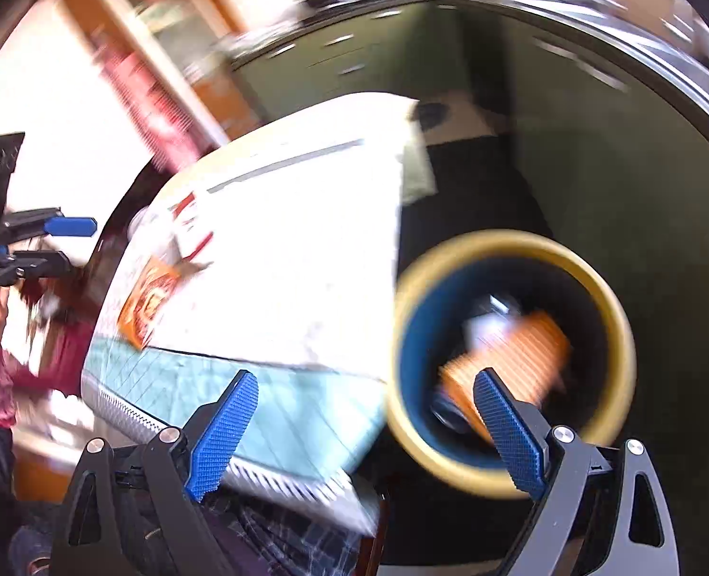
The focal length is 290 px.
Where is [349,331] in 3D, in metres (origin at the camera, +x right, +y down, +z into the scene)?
(-0.004, 0.033, 0.223)

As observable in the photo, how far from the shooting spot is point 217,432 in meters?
0.077

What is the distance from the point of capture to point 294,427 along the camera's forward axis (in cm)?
19.9

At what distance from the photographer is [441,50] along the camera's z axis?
1.276 metres

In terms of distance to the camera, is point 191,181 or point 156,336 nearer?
point 156,336

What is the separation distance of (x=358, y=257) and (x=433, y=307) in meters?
0.100

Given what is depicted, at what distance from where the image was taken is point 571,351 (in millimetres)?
237

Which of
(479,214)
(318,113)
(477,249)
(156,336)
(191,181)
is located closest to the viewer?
(477,249)

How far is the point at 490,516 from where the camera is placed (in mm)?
552

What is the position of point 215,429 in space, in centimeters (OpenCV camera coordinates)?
(-4.4, 4.4, 7.7)

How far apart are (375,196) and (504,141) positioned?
1.207 metres

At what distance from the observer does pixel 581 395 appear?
202 millimetres

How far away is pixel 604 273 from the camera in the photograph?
0.528 meters

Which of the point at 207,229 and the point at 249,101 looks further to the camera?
the point at 249,101

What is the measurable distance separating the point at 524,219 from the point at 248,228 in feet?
3.233

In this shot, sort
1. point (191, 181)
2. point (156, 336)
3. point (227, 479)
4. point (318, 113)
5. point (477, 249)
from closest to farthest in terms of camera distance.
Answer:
point (227, 479) < point (477, 249) < point (156, 336) < point (318, 113) < point (191, 181)

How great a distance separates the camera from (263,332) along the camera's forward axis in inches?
10.01

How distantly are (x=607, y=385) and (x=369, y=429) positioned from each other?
20.5 cm

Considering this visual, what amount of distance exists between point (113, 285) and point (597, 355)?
81.2cm

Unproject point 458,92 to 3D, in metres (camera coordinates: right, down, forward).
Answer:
(0.678, -1.307, 1.547)

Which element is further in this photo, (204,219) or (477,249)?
(204,219)

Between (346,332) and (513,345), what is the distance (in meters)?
0.172

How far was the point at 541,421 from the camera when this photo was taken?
0.070 m
